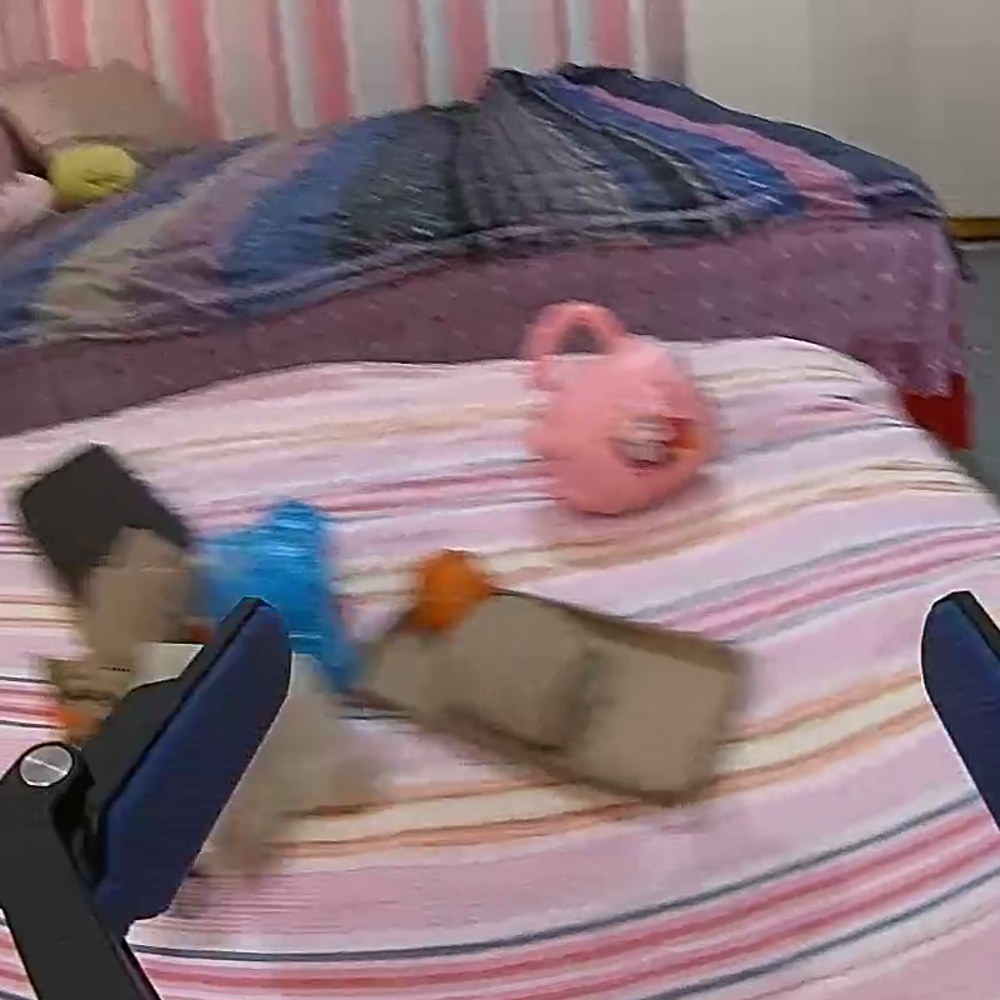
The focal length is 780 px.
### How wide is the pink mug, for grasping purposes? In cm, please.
I'd put it at 7.9 cm.

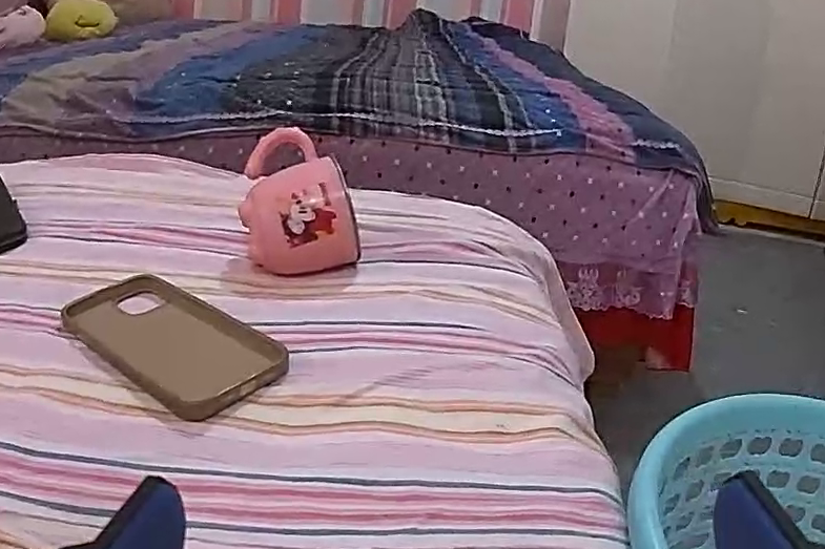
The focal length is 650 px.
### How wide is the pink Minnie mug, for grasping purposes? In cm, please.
I'd put it at 7.5 cm.

